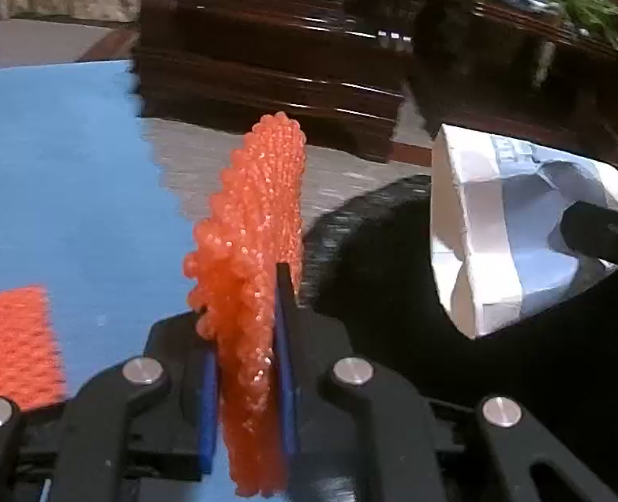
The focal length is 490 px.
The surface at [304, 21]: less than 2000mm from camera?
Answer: yes
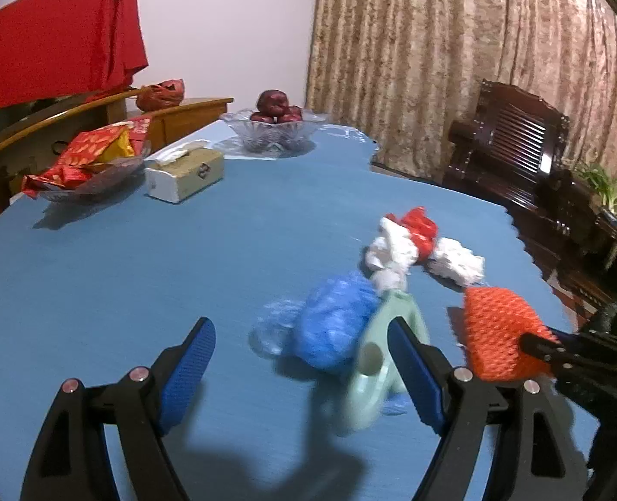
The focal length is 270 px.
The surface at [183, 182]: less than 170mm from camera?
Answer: no
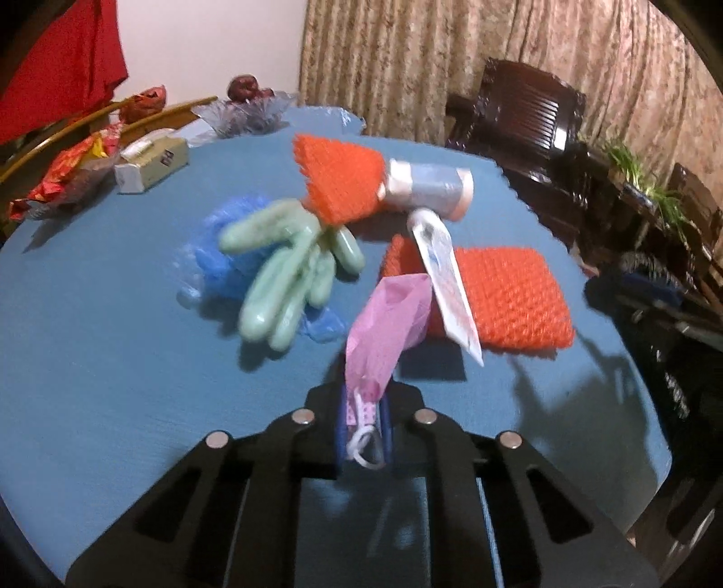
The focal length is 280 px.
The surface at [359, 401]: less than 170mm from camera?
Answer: yes
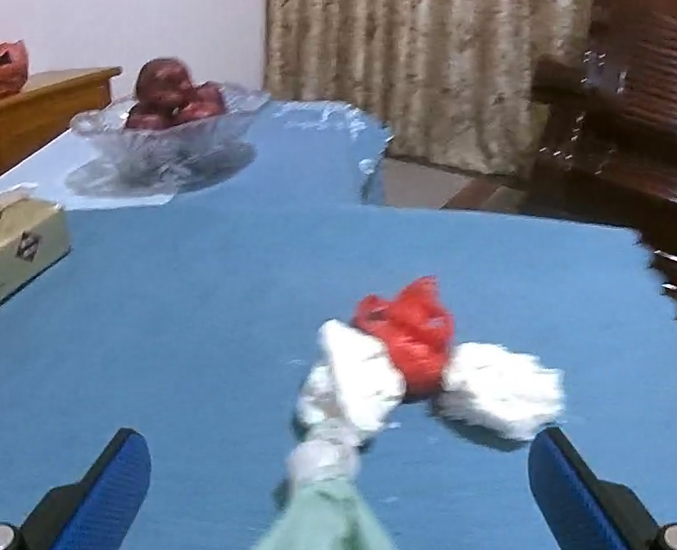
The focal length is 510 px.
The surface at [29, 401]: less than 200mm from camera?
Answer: no
